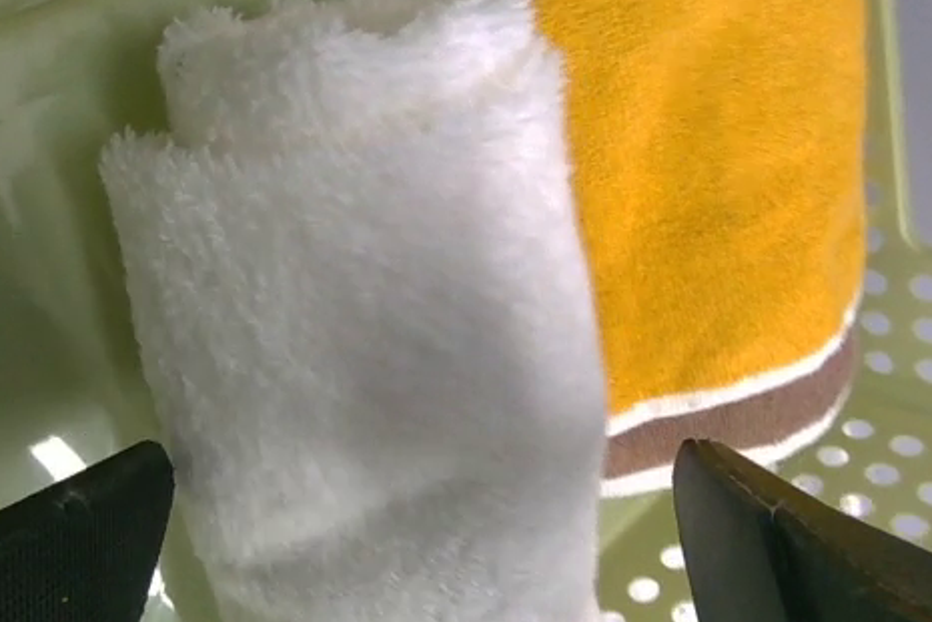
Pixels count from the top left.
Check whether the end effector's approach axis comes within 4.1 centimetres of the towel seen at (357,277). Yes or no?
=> yes
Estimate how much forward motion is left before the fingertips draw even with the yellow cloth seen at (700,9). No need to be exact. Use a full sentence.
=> The forward distance from the fingertips along the approach axis to the yellow cloth is 7 centimetres.
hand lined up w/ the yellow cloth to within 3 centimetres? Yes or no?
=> no
